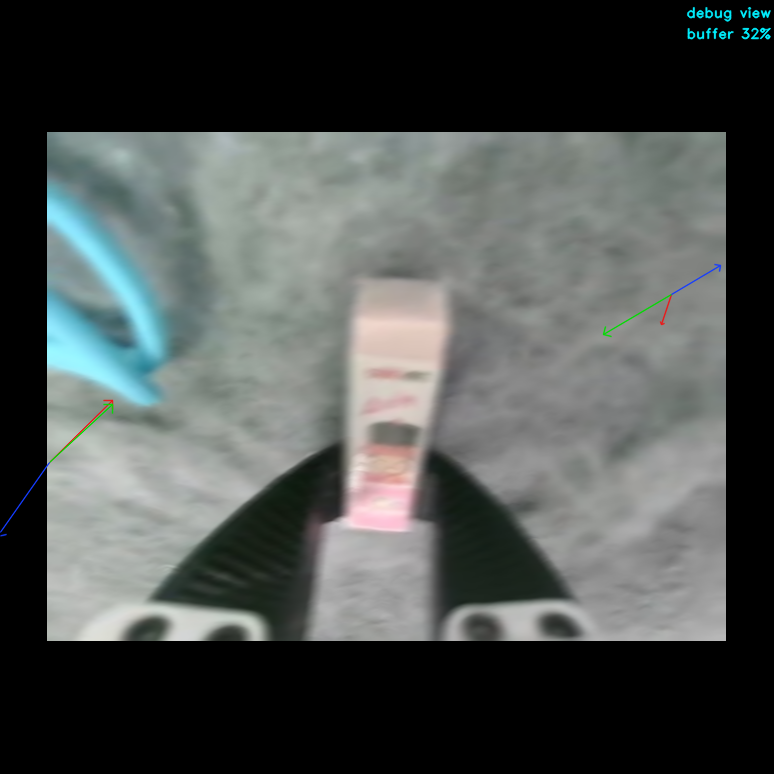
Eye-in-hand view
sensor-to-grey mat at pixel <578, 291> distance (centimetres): 8.6
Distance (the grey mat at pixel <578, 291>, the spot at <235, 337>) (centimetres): 6.6
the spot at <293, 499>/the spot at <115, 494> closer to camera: spot at <293, 499>
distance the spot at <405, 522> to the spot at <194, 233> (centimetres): 7.9
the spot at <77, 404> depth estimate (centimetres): 11.0
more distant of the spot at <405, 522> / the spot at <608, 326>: spot at <405, 522>
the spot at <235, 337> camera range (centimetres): 9.6
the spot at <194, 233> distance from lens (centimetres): 8.3
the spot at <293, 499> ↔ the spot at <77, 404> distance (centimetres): 5.5
